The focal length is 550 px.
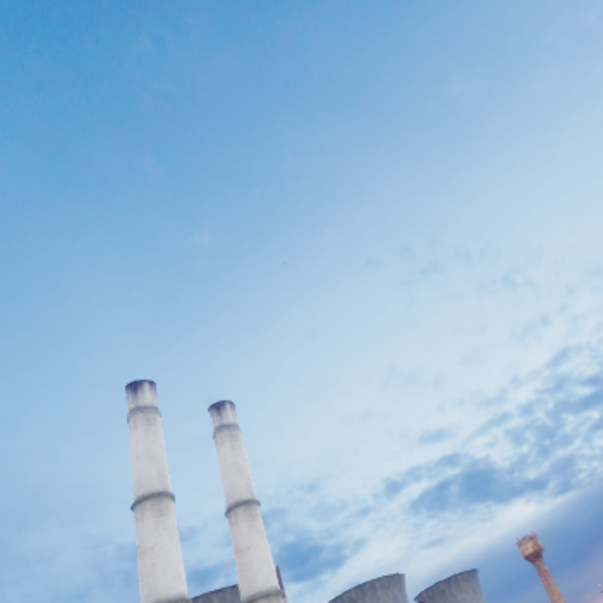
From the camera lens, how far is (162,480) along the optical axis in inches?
1385

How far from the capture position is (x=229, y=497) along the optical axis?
39323 millimetres

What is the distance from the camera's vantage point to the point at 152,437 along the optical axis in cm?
3702

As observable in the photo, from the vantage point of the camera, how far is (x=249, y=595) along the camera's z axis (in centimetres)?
3479

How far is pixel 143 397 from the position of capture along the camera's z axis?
3896 centimetres

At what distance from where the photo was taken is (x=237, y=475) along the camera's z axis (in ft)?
132

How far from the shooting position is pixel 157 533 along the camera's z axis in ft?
107
